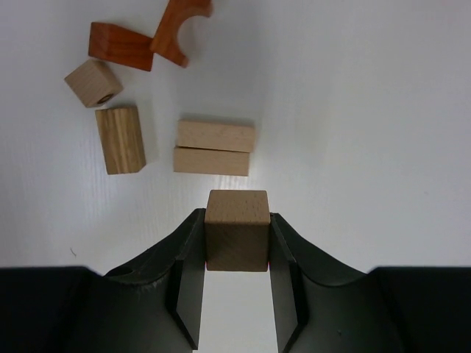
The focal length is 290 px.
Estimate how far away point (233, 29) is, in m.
0.27
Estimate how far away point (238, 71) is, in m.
0.28
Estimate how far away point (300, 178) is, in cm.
31.0
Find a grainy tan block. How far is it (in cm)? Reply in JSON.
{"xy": [238, 213], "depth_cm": 13.3}
